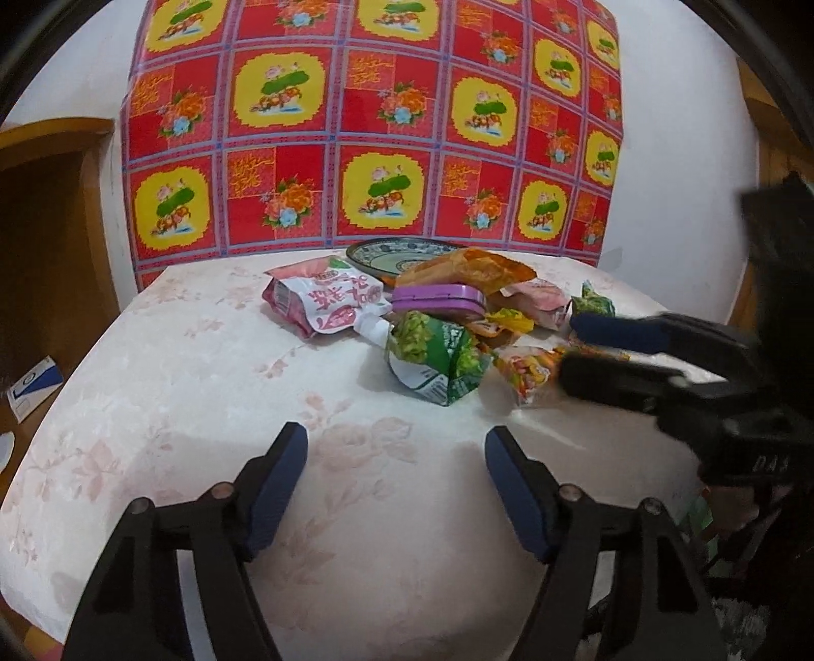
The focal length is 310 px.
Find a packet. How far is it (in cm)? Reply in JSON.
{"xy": [320, 295], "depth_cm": 18.4}
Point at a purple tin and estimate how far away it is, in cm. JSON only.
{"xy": [453, 301], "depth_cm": 17.6}
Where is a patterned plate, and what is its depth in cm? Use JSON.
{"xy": [380, 258], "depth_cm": 35.0}
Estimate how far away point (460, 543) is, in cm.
8.9
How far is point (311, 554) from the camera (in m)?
0.082
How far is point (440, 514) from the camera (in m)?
0.100
